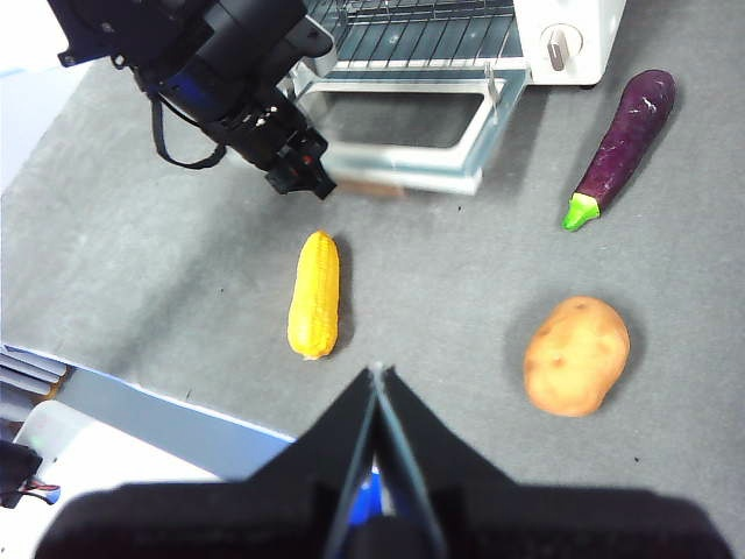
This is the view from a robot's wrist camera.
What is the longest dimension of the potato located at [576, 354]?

Roughly 3.6 in.

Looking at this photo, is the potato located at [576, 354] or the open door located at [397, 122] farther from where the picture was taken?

The open door sits farther back.

